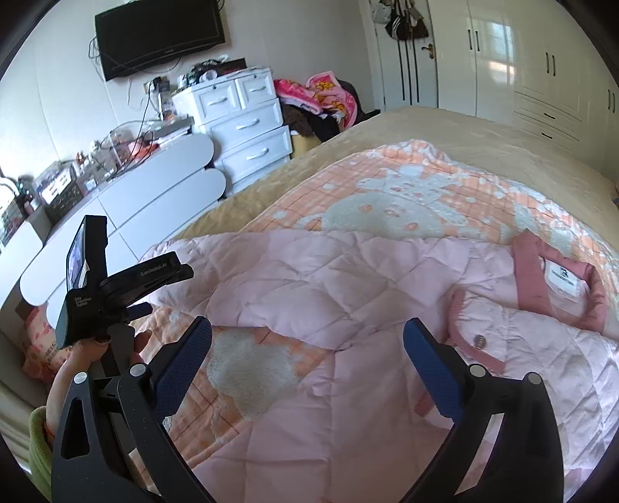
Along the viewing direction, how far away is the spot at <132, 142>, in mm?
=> 897 mm
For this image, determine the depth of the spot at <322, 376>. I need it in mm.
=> 207 mm
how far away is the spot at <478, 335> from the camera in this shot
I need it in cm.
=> 17.7 cm
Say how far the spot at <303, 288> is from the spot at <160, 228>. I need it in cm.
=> 98.7 cm
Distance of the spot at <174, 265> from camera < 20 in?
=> yes
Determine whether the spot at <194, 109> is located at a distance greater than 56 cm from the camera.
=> yes
